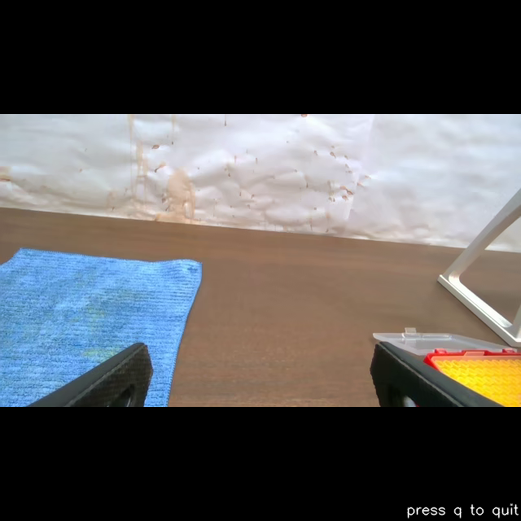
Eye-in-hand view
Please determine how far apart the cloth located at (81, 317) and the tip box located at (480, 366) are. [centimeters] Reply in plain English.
~45 centimeters
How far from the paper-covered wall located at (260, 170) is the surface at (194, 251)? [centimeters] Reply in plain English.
It comes to 23 centimeters.
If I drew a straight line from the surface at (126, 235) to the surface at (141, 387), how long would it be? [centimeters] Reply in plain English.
Roughly 48 centimeters in a straight line.
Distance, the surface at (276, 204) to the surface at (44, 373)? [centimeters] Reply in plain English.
Close to 49 centimeters.
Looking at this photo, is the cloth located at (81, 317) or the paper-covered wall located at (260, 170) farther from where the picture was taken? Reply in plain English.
My answer is the paper-covered wall.
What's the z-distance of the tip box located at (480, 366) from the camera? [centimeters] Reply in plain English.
It's roughly 27 centimeters from the lens.
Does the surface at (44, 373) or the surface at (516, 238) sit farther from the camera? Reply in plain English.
Farther: the surface at (516, 238)
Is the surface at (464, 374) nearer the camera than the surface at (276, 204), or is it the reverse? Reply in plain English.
The surface at (464, 374) is nearer the lens.
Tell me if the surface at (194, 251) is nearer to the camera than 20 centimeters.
No
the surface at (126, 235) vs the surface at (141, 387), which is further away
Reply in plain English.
It would be the surface at (126, 235).
